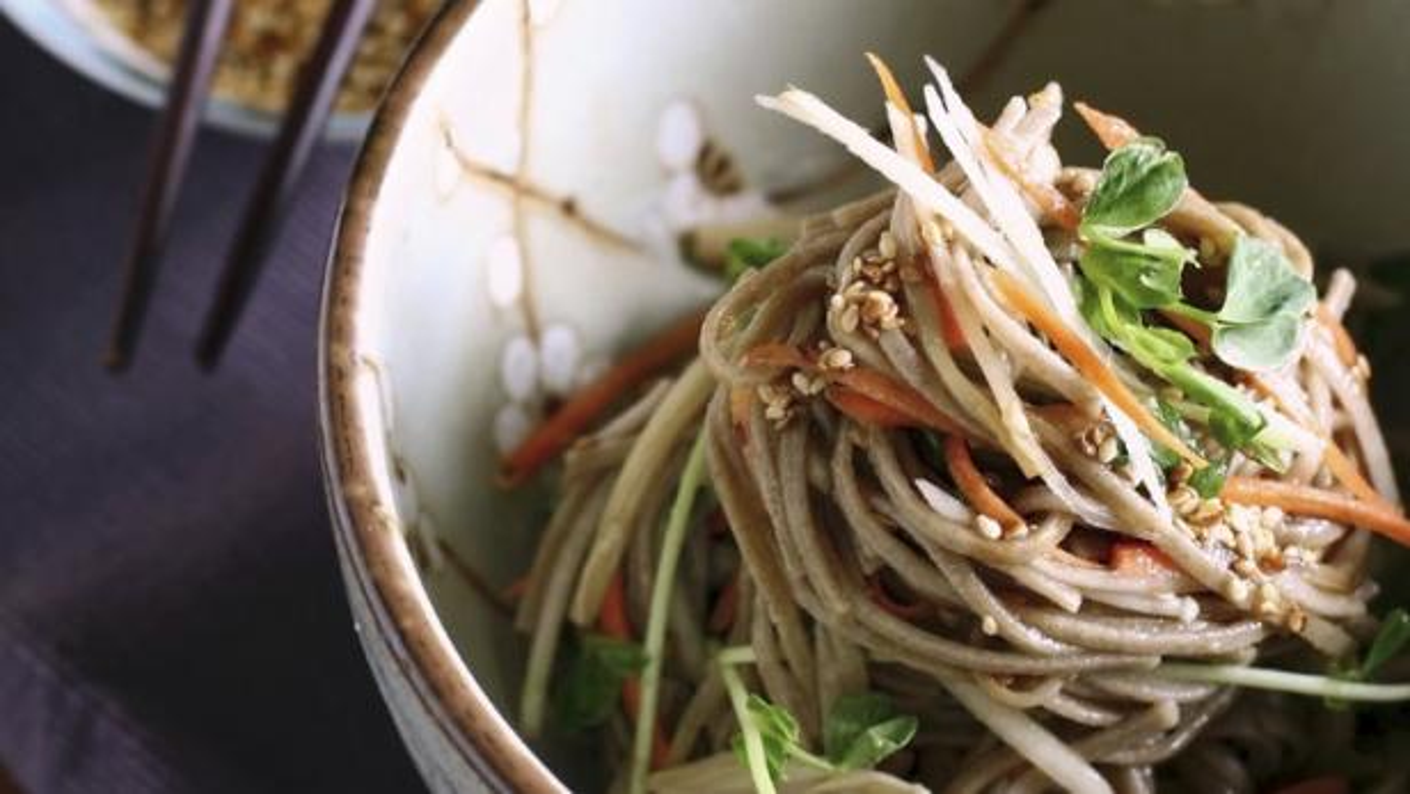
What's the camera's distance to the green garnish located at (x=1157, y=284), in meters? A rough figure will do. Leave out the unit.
0.37

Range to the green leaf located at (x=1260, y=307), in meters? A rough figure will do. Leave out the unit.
0.38

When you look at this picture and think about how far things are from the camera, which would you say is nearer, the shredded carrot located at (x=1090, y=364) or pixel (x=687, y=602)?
shredded carrot located at (x=1090, y=364)

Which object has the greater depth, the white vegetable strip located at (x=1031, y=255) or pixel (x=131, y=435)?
pixel (x=131, y=435)

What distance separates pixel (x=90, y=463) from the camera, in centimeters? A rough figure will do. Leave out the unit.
49

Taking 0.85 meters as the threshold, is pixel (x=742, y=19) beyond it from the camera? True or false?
False.

